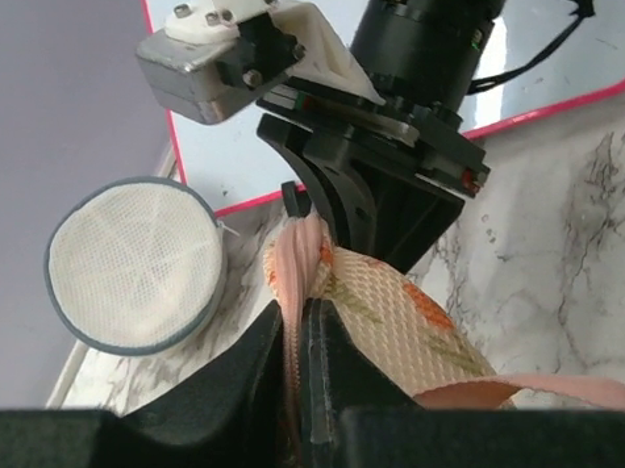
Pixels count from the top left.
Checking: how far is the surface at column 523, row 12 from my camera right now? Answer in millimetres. around 387 mm
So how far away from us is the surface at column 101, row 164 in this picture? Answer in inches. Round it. around 28 in
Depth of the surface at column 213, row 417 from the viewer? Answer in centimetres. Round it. around 7 cm
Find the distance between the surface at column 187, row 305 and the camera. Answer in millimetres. around 496 mm
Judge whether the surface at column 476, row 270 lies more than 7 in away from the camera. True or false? true
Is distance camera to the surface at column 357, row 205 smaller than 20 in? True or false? true
